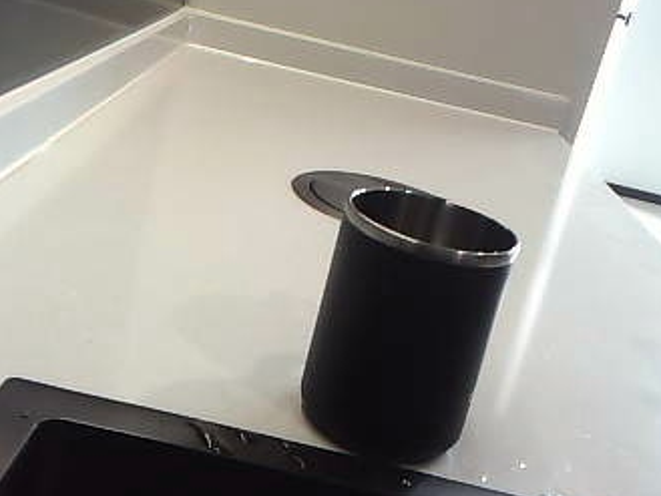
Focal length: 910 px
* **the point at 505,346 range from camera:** 24 inches
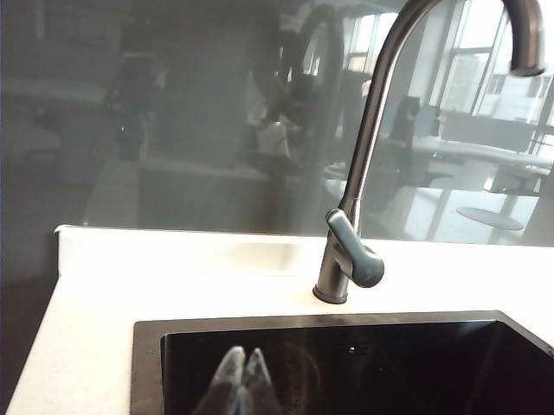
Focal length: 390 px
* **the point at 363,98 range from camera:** 21 inches
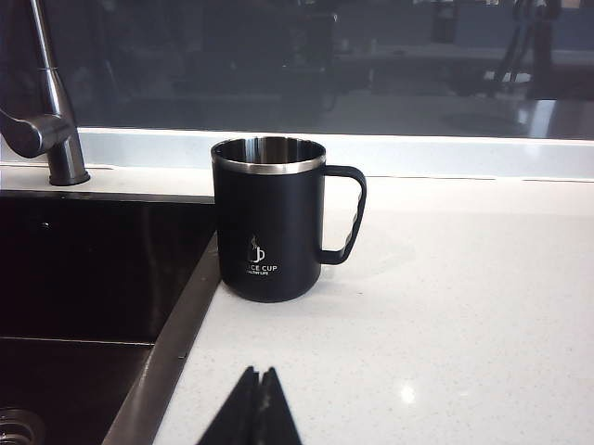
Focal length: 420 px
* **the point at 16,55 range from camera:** 23 inches
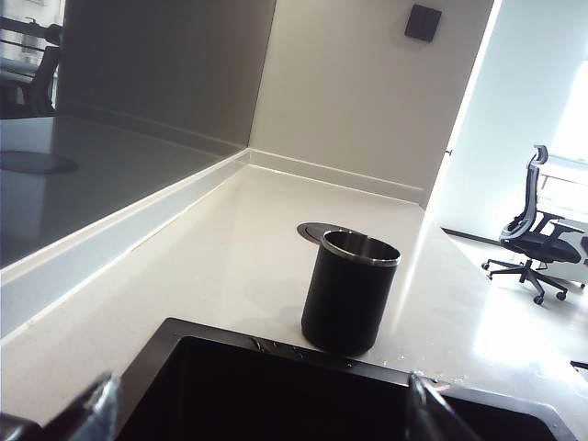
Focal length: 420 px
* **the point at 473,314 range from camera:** 24 inches
